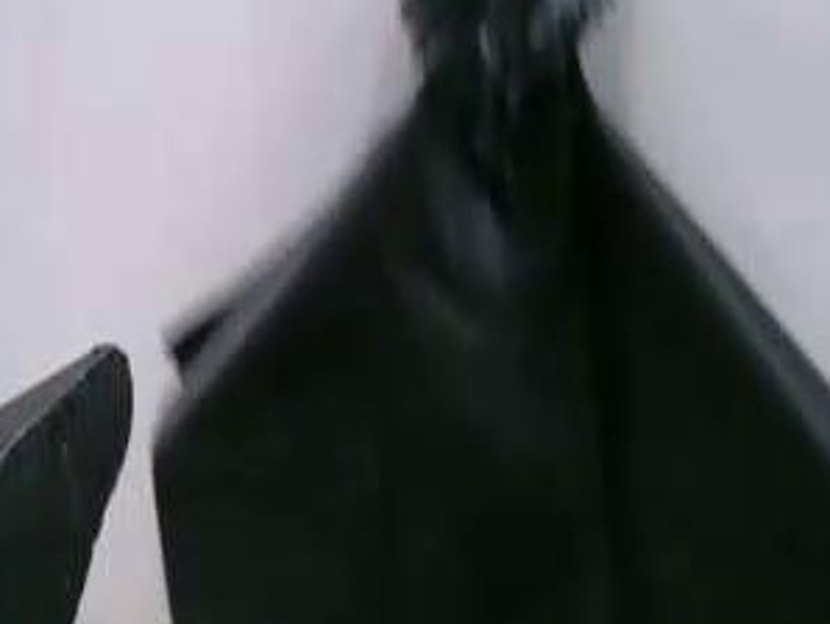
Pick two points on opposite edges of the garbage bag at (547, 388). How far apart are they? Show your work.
True span ≈ 25.8 cm
Edges: (182, 388), (828, 388)
Span in the image = 828 - 182 = 646 px
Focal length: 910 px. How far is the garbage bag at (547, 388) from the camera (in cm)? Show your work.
Distance from the camera = focal length · true span / span in the image = 910 · 25.8 / 646 = 36.3 cm
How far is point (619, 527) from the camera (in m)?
0.350
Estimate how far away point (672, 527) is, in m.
0.342
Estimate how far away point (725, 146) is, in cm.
33.9
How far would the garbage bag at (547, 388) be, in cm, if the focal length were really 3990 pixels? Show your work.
Distance from the camera = focal length · true span / span in the image = 3990 · 25.8 / 646 = 159.4 cm
